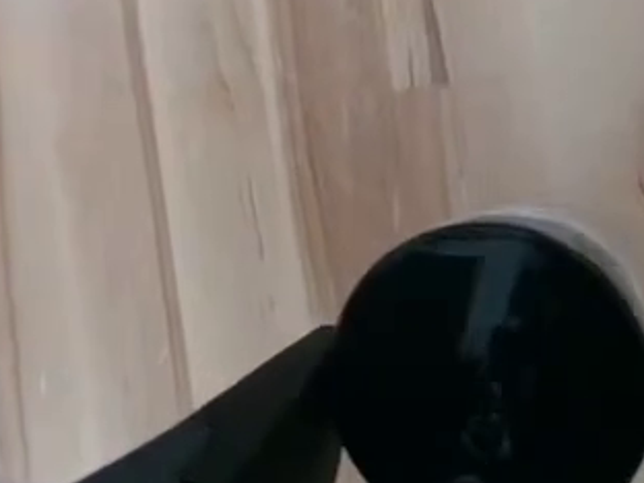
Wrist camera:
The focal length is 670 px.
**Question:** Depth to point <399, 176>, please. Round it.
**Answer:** 8in

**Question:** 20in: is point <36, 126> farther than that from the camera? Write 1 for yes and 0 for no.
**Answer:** 0

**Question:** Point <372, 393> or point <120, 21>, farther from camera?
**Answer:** point <120, 21>

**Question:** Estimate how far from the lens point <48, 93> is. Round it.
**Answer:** 10in

